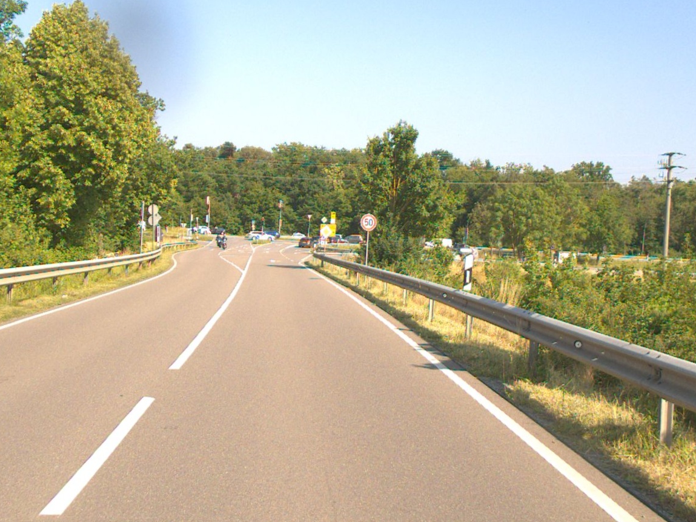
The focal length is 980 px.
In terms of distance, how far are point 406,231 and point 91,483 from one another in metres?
43.6

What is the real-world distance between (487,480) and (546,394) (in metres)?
3.65

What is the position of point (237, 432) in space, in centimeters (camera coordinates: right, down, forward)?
(-88, 131, 782)

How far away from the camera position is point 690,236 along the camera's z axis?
21.1 meters

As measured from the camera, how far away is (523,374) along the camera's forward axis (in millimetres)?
11313

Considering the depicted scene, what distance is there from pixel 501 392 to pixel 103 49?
31.3m

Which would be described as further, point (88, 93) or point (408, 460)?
point (88, 93)

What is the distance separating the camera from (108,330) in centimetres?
1568

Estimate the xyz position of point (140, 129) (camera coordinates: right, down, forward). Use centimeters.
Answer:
(-808, -489, 3774)

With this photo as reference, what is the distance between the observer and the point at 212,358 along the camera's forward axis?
483 inches

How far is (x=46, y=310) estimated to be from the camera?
19629mm

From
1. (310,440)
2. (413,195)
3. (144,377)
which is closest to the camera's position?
(310,440)

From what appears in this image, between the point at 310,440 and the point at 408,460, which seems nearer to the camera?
the point at 408,460

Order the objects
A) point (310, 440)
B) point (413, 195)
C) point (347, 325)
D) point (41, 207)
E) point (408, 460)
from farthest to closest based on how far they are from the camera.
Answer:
point (413, 195)
point (41, 207)
point (347, 325)
point (310, 440)
point (408, 460)

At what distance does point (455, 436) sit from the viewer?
773 cm

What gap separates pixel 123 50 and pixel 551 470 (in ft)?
112

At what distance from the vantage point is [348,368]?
38.3ft

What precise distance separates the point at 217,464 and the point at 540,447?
2.41 m

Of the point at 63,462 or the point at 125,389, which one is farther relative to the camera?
the point at 125,389

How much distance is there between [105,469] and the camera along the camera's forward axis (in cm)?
644

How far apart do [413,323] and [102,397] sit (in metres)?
9.48

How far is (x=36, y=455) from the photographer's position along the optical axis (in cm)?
672

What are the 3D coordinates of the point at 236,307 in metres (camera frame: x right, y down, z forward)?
(-2.44, 0.98, 21.42)
